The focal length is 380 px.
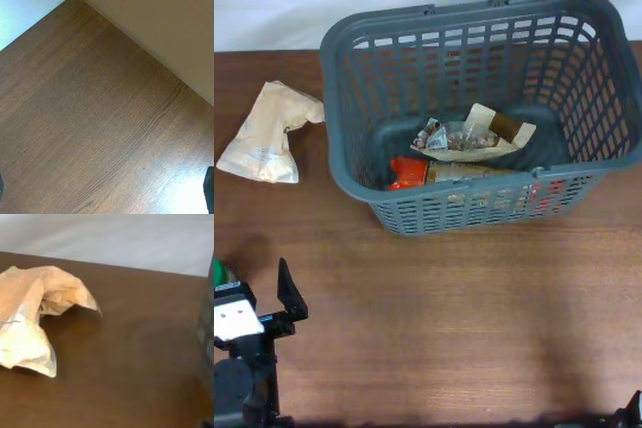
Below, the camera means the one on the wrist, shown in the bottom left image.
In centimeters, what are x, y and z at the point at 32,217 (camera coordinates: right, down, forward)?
(-11.5, -16.3, 58.6)

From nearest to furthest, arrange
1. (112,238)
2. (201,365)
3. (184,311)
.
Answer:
(201,365)
(184,311)
(112,238)

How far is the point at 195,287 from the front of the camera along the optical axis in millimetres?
612

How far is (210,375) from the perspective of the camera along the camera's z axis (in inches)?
15.56

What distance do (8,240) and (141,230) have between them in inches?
8.13

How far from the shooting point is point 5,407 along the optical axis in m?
0.330

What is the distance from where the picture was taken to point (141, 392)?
388 millimetres

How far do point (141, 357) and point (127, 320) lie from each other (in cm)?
7.0

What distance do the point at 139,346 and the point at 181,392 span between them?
0.074 metres

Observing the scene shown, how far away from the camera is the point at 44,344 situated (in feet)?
1.206

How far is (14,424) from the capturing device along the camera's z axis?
1.037 ft

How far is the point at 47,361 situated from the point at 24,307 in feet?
0.216

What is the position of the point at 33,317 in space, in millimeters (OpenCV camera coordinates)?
(-73, -4, 382)

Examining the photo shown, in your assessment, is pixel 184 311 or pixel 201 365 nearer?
pixel 201 365

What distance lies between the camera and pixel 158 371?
1.379ft

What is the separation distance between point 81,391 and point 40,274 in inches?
5.86

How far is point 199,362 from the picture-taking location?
429 millimetres

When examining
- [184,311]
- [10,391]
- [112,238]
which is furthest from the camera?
[112,238]

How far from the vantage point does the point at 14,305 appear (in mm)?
408

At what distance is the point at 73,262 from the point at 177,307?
176 millimetres

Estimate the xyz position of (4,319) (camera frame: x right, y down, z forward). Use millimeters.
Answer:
(-107, -2, 391)

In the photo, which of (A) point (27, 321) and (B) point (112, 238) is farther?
(B) point (112, 238)

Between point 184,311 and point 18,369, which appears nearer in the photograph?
point 18,369
